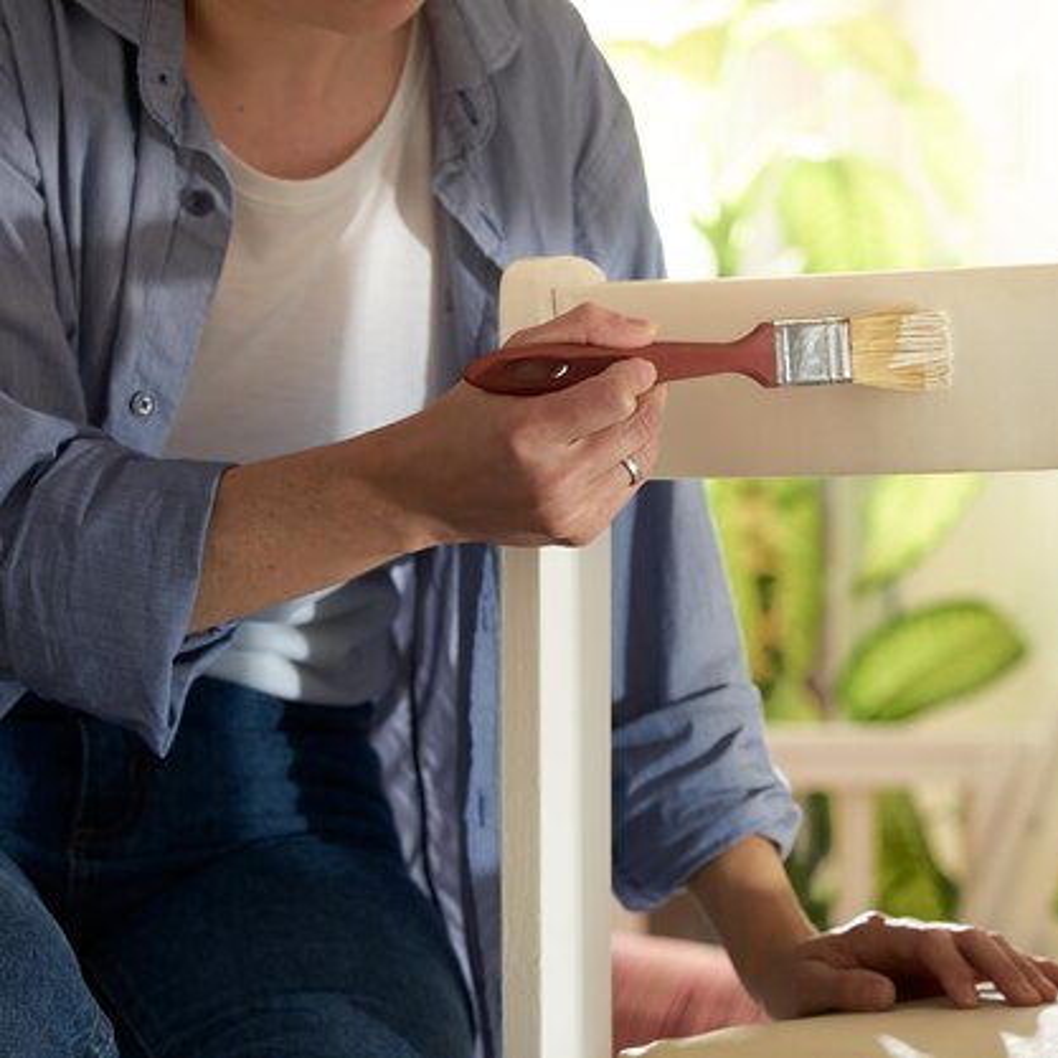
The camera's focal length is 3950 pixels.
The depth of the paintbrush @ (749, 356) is 168.6 cm.
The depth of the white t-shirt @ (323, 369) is 208.0 cm.
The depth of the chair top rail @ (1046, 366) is 166.1 cm.
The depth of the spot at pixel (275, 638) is 208.7 cm.
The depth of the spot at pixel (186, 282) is 202.4 cm.
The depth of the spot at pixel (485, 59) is 209.6 cm.
